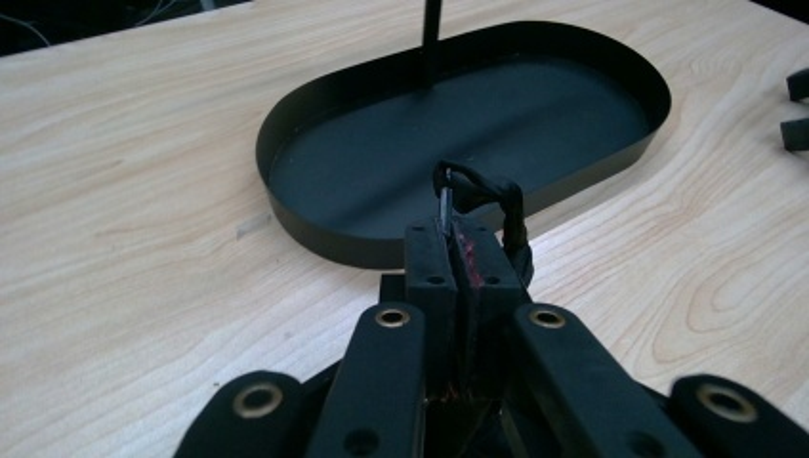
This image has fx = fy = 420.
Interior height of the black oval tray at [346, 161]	26 millimeters
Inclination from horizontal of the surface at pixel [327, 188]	0 degrees
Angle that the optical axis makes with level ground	53 degrees
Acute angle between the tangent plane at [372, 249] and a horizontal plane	89 degrees
